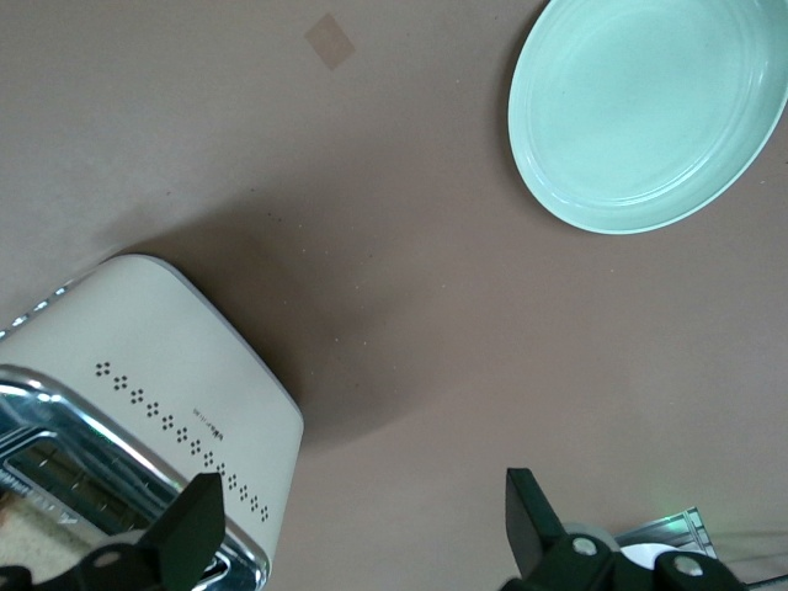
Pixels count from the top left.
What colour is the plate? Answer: Pale mint green
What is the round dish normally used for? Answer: Serving or holding food
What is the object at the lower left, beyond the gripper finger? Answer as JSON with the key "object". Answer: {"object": "toaster"}
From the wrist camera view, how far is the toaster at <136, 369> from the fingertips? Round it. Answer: 9 inches.
